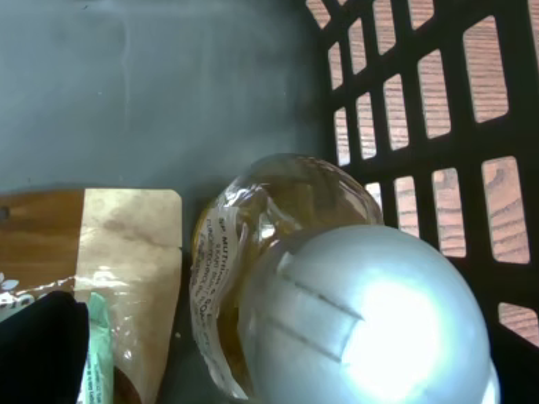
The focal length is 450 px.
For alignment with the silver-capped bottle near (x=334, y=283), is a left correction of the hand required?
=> No
